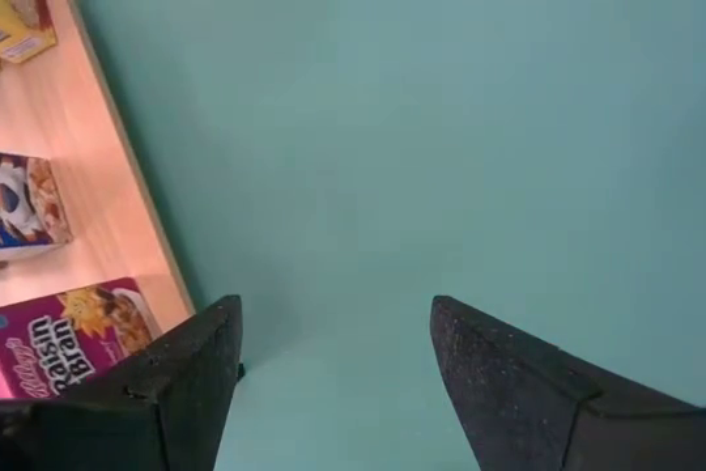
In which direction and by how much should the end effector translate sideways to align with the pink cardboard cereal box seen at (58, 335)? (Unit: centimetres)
15.1 centimetres to the left.
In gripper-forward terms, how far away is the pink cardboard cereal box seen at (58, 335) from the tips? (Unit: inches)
4.5 inches.
